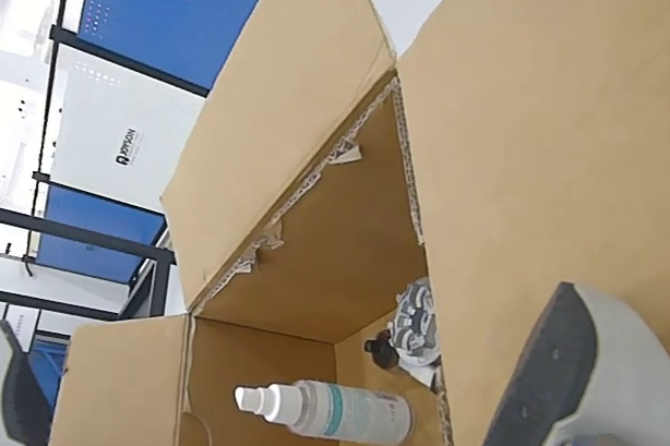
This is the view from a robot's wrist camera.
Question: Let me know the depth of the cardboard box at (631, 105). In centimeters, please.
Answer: 13.3

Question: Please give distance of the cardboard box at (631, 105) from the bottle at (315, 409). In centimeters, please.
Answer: 27.4

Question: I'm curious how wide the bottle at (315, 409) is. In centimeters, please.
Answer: 3.6

